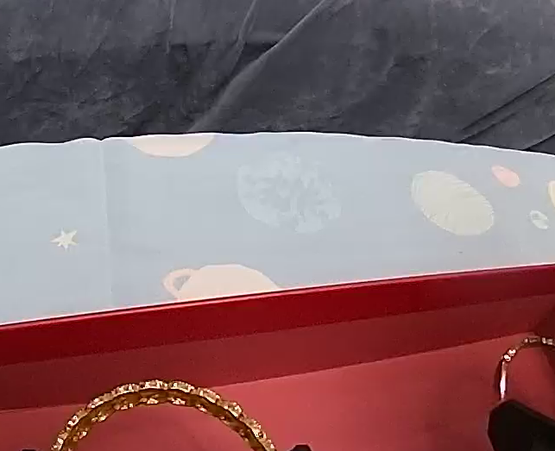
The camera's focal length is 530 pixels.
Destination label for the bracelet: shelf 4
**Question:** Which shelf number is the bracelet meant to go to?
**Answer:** The bracelet is meant to go to shelf 4.

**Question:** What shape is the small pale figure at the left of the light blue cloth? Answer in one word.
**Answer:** Star

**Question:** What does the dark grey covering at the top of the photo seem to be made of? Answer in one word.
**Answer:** Fabric

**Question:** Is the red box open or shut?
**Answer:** The red box is open.

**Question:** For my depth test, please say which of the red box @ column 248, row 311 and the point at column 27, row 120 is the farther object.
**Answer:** point at column 27, row 120

